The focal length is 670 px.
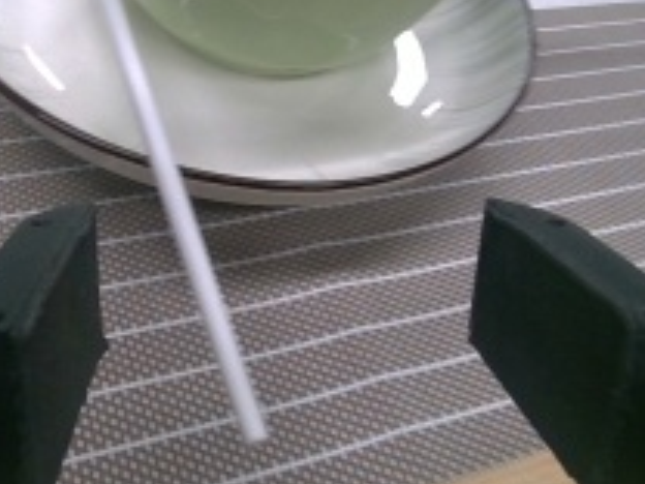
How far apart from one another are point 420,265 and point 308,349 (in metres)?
0.04

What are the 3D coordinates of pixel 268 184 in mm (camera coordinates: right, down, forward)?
(-12, -13, 146)

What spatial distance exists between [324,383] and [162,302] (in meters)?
0.04

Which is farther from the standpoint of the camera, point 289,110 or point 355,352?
point 289,110

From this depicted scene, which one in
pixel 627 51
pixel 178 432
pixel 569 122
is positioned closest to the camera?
pixel 178 432

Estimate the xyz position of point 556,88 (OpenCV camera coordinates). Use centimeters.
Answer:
(8.1, -5.4, 24.9)

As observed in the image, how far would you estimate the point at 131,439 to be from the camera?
5.39 inches

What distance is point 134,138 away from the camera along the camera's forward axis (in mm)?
169

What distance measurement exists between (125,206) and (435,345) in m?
0.09

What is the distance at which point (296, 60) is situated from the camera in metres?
0.18

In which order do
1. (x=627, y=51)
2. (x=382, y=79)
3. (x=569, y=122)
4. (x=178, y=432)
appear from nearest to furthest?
(x=178, y=432)
(x=382, y=79)
(x=569, y=122)
(x=627, y=51)

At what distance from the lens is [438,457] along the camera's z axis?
0.506 feet

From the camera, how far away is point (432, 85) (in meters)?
0.21

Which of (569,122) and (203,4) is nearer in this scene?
(203,4)

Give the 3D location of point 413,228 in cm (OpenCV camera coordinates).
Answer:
(2.5, -0.4, 19.2)

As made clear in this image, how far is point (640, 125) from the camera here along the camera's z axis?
0.25m

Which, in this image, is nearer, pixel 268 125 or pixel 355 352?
pixel 355 352

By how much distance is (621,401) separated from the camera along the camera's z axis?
78 mm

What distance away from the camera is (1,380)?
0.210 feet

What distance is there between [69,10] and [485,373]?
0.516ft

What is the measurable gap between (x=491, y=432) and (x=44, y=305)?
12.0 cm

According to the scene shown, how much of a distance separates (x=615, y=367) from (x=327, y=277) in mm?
101

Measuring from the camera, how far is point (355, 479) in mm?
147
